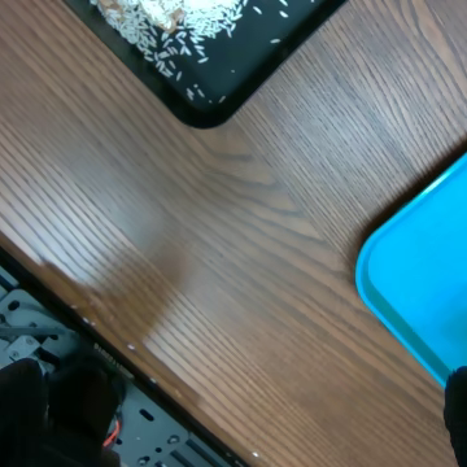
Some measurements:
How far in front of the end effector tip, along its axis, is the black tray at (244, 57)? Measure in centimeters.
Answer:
25.6
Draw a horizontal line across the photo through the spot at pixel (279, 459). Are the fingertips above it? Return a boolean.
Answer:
true
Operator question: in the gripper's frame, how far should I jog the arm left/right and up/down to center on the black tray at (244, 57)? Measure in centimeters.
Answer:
left: 0.3, up: 5.4
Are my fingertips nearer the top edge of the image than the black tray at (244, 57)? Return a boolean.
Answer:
false
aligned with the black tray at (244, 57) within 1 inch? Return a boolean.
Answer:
false
